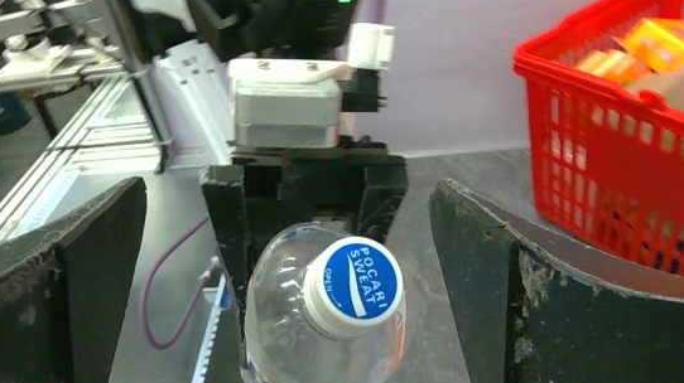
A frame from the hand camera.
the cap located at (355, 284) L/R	Right.
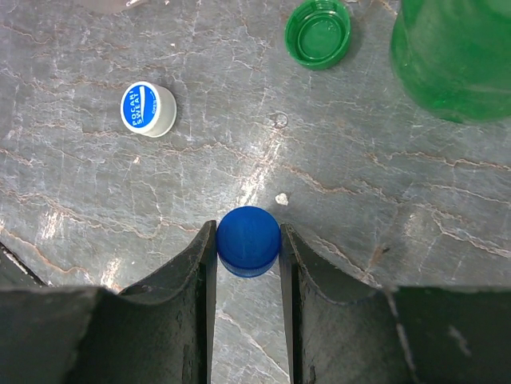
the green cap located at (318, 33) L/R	Right.
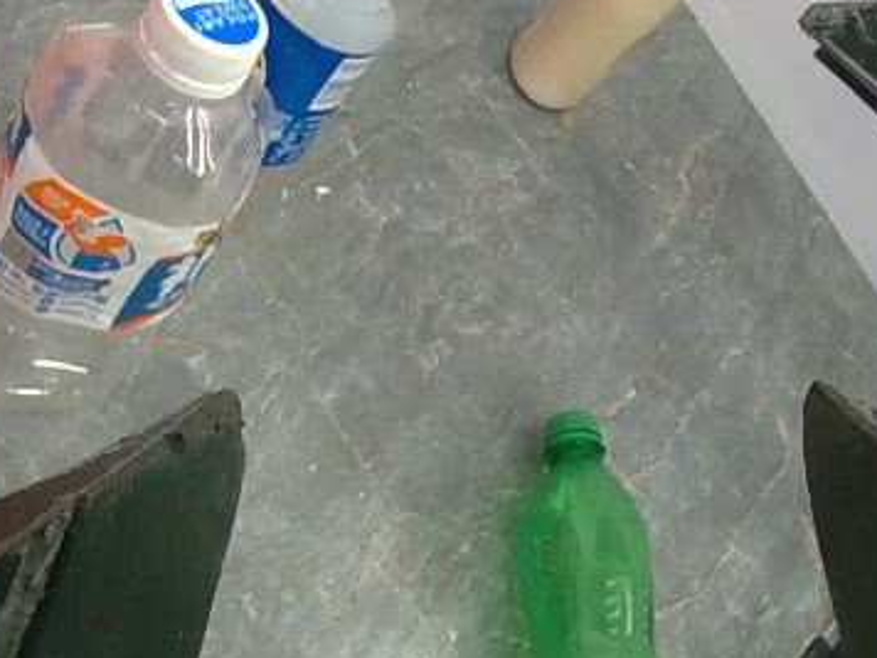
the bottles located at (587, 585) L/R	Right.
